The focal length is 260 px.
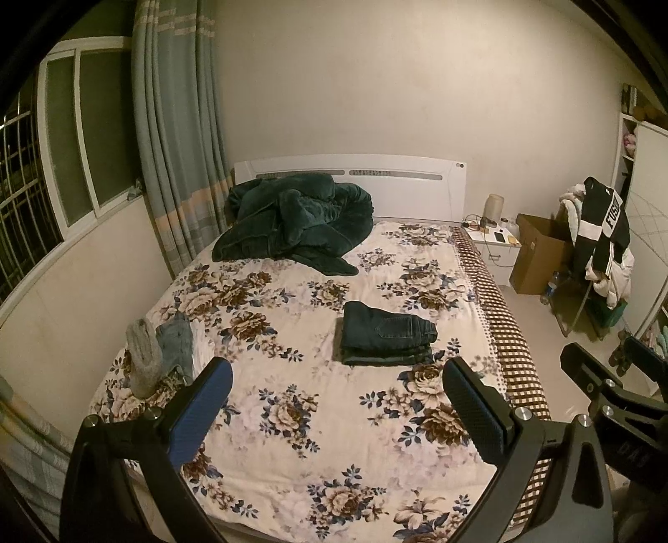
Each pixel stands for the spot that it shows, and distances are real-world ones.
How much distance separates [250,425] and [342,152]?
178.5cm

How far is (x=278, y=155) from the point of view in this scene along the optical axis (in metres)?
1.803

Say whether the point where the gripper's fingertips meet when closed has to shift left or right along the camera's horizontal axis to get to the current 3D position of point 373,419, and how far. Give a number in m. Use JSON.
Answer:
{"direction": "right", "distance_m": 0.124}

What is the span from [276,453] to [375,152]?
186.4 cm

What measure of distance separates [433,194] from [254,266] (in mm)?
1362

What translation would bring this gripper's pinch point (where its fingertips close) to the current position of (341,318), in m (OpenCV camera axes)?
(0.039, 0.110, 0.890)

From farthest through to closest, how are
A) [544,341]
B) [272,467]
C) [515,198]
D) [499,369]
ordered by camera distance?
1. [515,198]
2. [544,341]
3. [499,369]
4. [272,467]

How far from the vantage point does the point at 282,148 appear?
1762mm

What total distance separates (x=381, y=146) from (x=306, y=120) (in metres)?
0.592

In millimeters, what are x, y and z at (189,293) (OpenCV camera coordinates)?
(-741, 52, 1183)

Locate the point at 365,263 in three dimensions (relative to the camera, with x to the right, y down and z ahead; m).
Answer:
(0.181, -0.105, 1.354)

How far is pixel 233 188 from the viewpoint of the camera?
6.241 ft

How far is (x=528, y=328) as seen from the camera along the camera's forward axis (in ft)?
4.800

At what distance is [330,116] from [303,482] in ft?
6.659

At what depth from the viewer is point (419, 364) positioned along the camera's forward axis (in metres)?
0.816

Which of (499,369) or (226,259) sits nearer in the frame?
(499,369)

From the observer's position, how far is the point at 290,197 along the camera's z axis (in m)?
1.387

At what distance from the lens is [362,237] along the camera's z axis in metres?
1.557

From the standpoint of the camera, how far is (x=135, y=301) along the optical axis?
1.206 metres

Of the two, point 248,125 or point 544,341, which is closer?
point 544,341

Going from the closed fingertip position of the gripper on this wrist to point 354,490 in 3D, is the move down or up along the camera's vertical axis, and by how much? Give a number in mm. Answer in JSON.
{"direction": "down", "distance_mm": 524}

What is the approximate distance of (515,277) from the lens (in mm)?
1768

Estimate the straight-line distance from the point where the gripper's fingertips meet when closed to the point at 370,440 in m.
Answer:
0.654

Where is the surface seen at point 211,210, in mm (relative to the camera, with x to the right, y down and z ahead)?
(-942, -572, 1796)

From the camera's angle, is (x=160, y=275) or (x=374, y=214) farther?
(x=374, y=214)

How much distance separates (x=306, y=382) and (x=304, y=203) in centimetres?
100.2

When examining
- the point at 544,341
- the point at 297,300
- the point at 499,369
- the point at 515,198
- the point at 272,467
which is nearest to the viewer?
the point at 272,467
